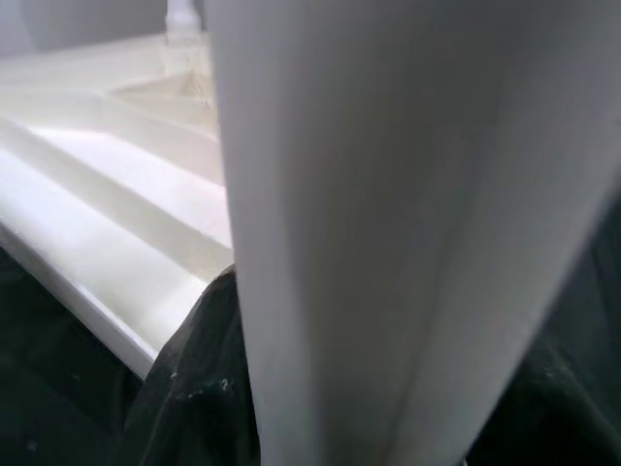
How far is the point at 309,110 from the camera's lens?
63 millimetres

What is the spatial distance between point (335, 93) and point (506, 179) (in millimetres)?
30

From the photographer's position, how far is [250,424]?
6.2 centimetres

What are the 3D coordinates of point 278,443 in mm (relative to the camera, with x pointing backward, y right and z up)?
(-64, -5, -35)

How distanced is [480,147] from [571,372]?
3.7 centimetres

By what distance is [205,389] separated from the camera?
5.7 cm

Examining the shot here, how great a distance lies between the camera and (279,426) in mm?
64

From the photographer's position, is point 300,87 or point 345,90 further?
point 300,87

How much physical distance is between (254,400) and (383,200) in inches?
1.53

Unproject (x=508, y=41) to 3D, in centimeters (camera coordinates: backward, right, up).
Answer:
(-5.3, 2.7, 2.6)

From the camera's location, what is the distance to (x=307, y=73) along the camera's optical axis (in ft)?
0.23

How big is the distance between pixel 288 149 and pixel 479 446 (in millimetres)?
58

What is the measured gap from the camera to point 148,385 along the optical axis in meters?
0.06

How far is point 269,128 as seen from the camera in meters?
0.08

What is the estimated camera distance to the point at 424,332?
2.57 inches

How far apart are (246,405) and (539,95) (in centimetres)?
6.6

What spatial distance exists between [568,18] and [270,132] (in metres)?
0.05

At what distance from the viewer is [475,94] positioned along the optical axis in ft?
0.18

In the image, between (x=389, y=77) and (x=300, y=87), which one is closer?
(x=389, y=77)

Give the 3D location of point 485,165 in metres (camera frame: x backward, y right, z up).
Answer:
(-0.059, 0.026, 0.009)
